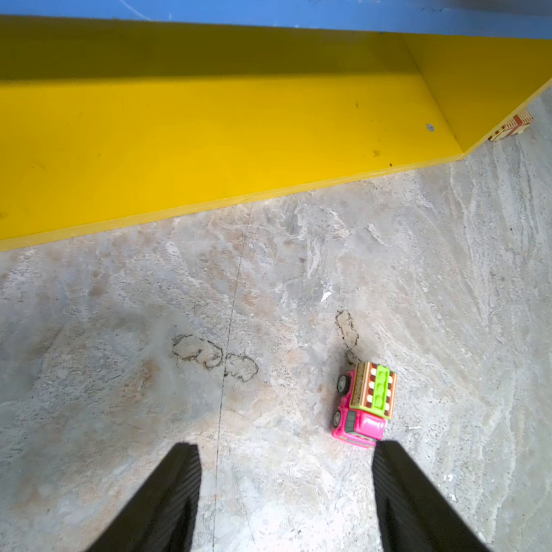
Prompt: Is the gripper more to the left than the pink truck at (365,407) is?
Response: Yes.

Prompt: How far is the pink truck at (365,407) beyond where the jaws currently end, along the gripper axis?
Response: Still 0.078 metres.

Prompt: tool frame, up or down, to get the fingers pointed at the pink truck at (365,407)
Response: Move the gripper down.

